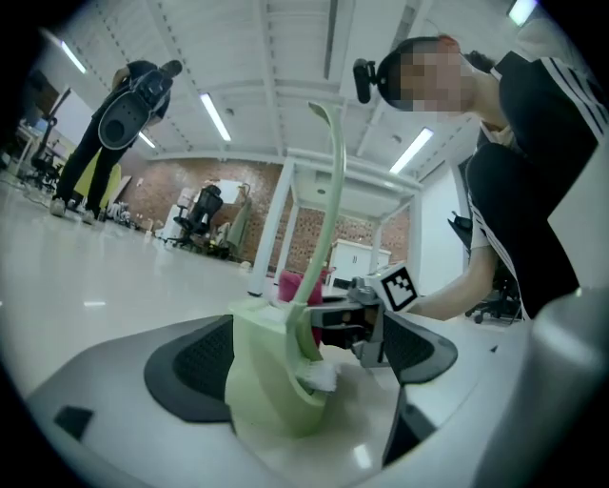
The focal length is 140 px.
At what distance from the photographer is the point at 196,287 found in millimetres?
465

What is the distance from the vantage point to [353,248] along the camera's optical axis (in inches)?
96.20

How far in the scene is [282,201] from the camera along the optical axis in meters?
0.672

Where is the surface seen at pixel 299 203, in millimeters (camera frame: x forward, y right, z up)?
(1225, -96, 358)

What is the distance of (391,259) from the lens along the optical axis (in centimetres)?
290.3

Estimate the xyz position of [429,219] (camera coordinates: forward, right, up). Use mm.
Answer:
(2502, 2503, 523)

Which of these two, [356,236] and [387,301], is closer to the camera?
[387,301]

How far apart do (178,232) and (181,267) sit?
2567 millimetres

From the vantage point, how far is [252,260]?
272.6 cm

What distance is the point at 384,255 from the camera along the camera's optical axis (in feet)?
7.991

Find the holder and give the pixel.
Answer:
(270, 373)

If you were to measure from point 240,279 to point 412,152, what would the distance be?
3150 mm

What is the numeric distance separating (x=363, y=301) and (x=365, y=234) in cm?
300.5

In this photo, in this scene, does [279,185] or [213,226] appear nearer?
[279,185]

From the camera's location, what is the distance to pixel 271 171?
123.70 inches

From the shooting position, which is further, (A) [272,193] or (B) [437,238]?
(A) [272,193]

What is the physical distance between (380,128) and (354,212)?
91.56 inches

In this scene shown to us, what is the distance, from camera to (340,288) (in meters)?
2.304
